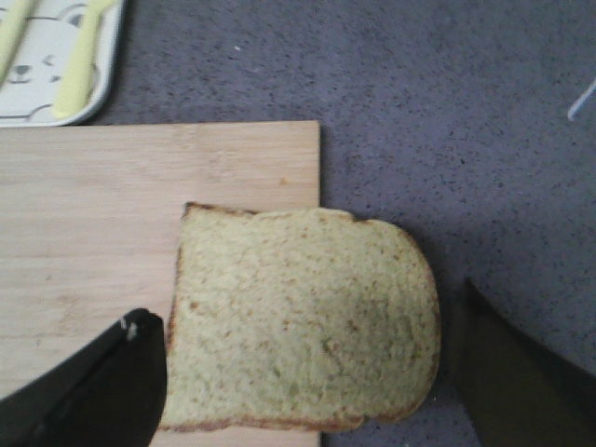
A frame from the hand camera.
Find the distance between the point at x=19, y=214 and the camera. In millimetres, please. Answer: 288
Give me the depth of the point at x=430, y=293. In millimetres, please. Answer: 245
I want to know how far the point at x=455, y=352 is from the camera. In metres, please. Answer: 0.110
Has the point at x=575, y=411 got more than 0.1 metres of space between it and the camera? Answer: no
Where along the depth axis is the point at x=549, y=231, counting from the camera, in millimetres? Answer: 282
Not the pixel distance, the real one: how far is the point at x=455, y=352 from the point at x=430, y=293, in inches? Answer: 5.5
